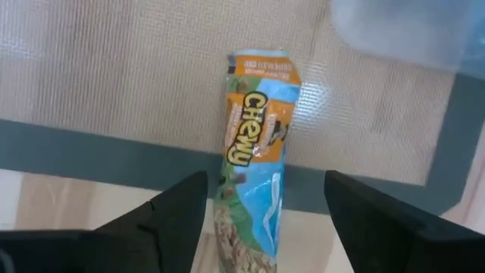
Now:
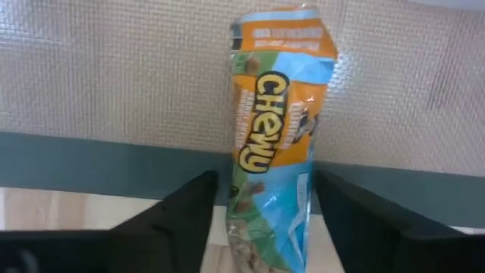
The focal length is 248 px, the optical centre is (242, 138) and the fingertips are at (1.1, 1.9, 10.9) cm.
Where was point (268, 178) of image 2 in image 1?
[249, 171]
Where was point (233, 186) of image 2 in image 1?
[222, 176]
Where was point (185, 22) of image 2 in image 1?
[192, 51]
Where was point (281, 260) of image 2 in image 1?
[257, 243]
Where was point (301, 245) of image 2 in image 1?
[273, 234]
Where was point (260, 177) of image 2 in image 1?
[243, 169]
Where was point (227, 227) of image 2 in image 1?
[214, 215]
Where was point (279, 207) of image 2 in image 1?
[256, 198]
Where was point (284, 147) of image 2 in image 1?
[262, 147]
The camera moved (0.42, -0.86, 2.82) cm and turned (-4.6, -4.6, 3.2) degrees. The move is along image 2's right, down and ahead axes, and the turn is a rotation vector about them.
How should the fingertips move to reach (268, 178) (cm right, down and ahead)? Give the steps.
Match in image 1: (249, 171)
Lens distortion: small
Without the rotation = (249, 171) rotated by (4.6, 4.6, -3.2) degrees = (270, 150)
Disparity in y = 150 - 178 = -28 px
Pixels from centre = 150 - 138 = 12 px
Depth = (focal length * move down - pixels from centre * move ahead) / disparity = (248 * (-0.86) - 12 * 2.82) / (-28) = (-213.28 - 33.84) / (-28) = -247.12 / (-28) = 8.8 cm
Right of the camera = (x - centre x) * depth / focal length = (268 - 242) * 8.8 / 248 = 0.9 cm
Down from the camera = (y - centre y) * depth / focal length = (178 - 138) * 8.8 / 248 = 1.4 cm
Offset = (right, down, depth) - fingertips = (0.9, 1.4, 8.8) - (1.1, 1.9, 10.9) = (-0.2, -0.5, -2.1) cm
Between the fingers? maybe
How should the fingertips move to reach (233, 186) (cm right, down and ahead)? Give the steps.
Match in image 1: (222, 176)
Lens distortion: small
Without the rotation = (222, 176) rotated by (4.6, 4.6, -3.2) degrees = (244, 156)
Disparity in y = 156 - 186 = -30 px
Pixels from centre = 156 - 138 = 18 px
Depth = (focal length * move down - pixels from centre * move ahead) / disparity = (248 * (-0.86) - 18 * 2.82) / (-30) = (-213.28 - 50.76) / (-30) = -264.04 / (-30) = 8.8 cm
Right of the camera = (x - centre x) * depth / focal length = (233 - 242) * 8.8 / 248 = -0.3 cm
Down from the camera = (y - centre y) * depth / focal length = (186 - 138) * 8.8 / 248 = 1.7 cm
Offset = (right, down, depth) - fingertips = (-0.3, 1.7, 8.8) - (1.1, 1.9, 10.9) = (-1.4, -0.2, -2.1) cm
Between the fingers? yes
